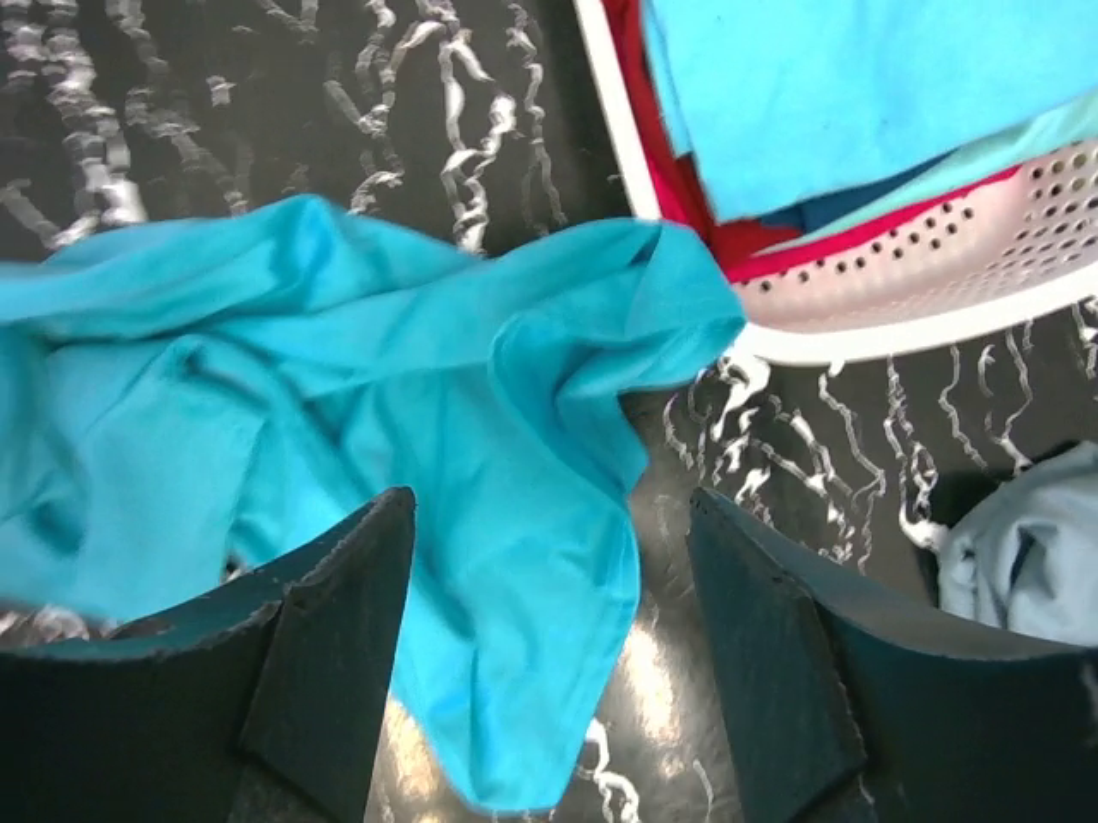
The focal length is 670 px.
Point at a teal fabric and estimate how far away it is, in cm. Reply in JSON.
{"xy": [798, 102], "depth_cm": 28.8}
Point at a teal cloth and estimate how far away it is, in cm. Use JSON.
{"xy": [218, 384], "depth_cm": 34.4}
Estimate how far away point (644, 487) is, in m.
0.373
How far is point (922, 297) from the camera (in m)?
0.352
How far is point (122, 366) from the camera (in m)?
0.336
